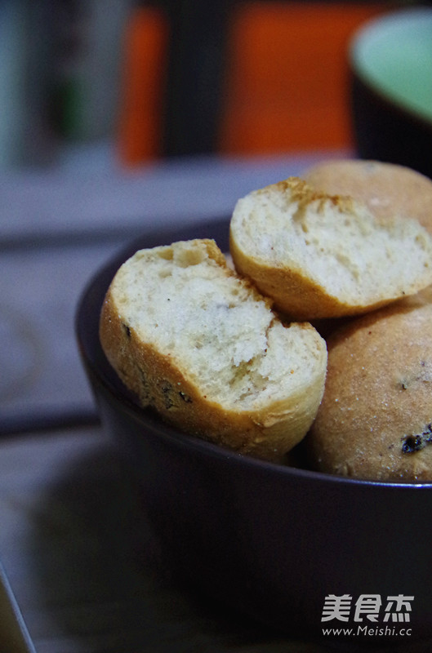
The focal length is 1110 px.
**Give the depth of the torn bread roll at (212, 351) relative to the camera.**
319 millimeters, roughly.

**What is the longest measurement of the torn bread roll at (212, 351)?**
I'd guess 70 millimeters.

